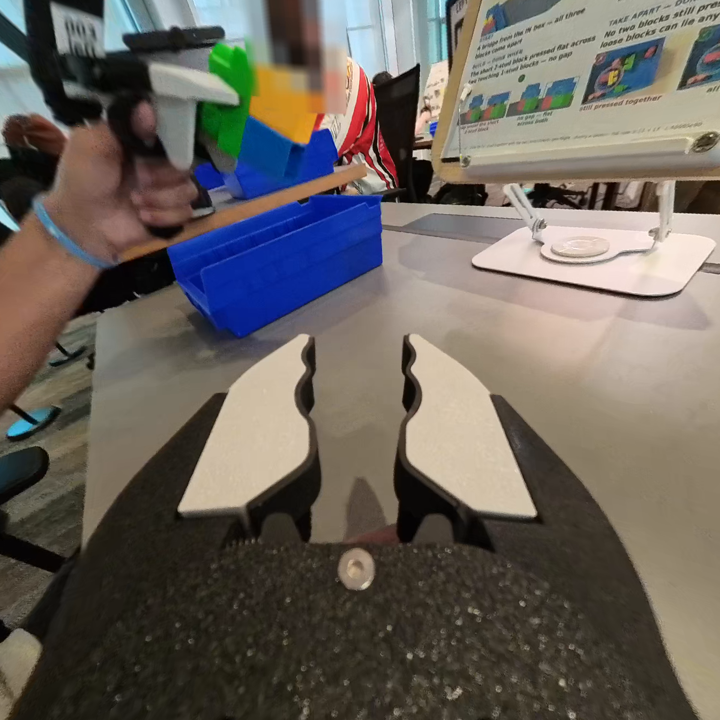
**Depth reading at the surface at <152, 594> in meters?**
0.049 m

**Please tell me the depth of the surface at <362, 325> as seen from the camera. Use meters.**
0.370 m

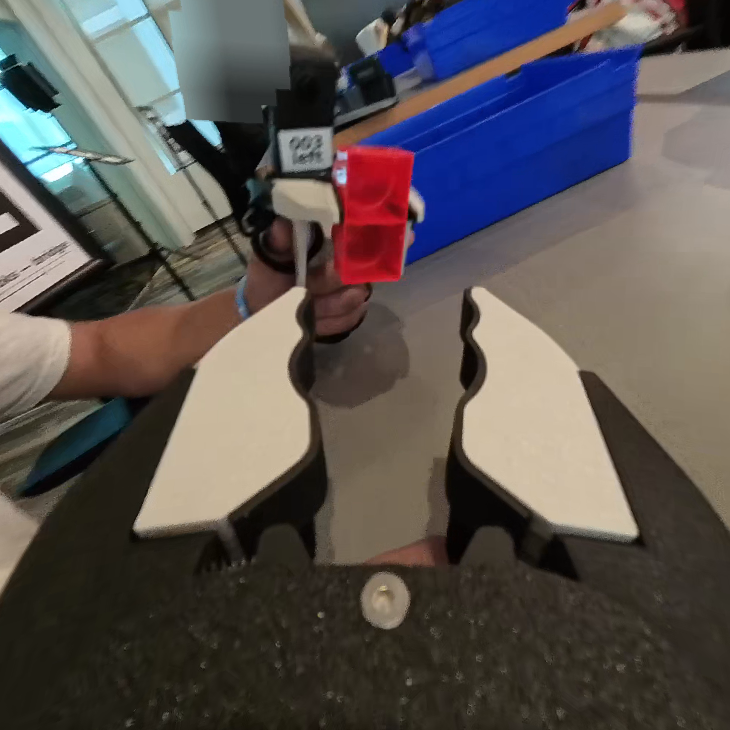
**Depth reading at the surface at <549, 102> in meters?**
0.328 m

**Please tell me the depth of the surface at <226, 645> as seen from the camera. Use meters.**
0.050 m

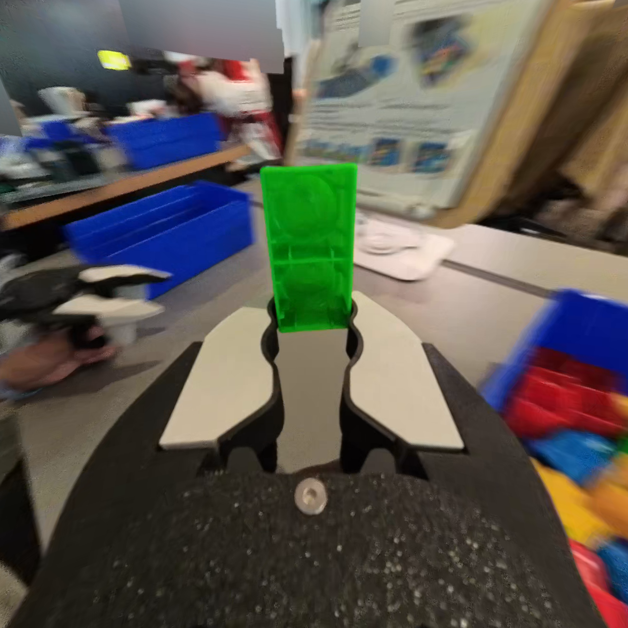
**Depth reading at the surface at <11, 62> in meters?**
2.352 m

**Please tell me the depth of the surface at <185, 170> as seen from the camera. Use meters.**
0.803 m

